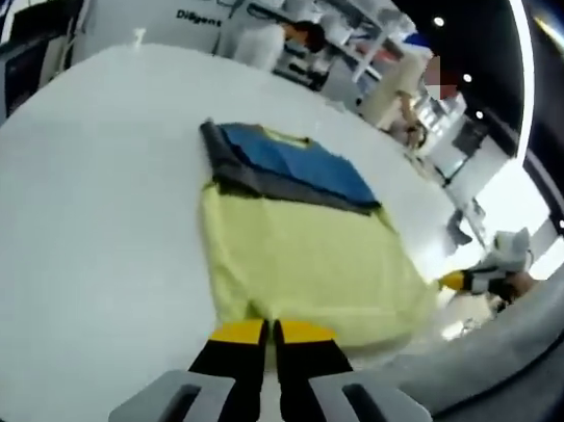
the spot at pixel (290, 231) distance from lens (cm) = 27.0
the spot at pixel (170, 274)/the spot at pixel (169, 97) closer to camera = spot at pixel (170, 274)
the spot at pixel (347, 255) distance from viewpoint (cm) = 29.5
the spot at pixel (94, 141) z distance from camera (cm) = 20.8
